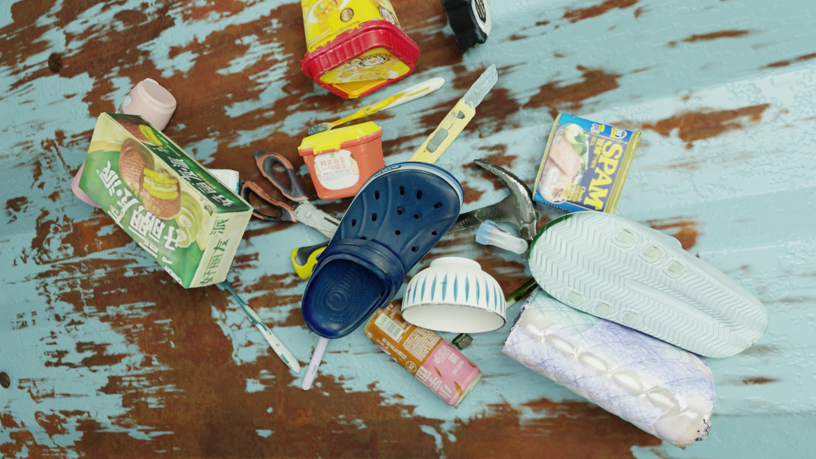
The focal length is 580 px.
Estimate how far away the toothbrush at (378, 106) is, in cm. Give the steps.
Edge pixels: (307, 133), (444, 80)
True size across the line of sight ≈ 17.9 cm
Size in pixels = √((444 - 307)² + (133 - 80)²) = 147 px
Depth = focal length · true size / size in pixels = 580 · 17.9 / 147 = 70.6 cm
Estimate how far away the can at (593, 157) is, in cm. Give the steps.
Edge pixels: (597, 122), (569, 211)
True size across the line of sight ≈ 9.8 cm
Size in pixels = √((597 - 569)² + (211 - 122)²) = 93 px
Depth = focal length · true size / size in pixels = 580 · 9.8 / 93 = 61.1 cm
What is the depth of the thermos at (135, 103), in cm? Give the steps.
Edge pixels: (162, 86), (86, 203)
True size across the line of sight ≈ 20.1 cm
Size in pixels = √((162 - 86)² + (203 - 86)²) = 140 px
Depth = focal length · true size / size in pixels = 580 · 20.1 / 140 = 83.3 cm
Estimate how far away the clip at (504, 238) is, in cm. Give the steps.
Edge pixels: (478, 227), (526, 251)
True size across the line of sight ≈ 5.9 cm
Size in pixels = √((526 - 478)² + (251 - 227)²) = 54 px
Depth = focal length · true size / size in pixels = 580 · 5.9 / 54 = 63.4 cm
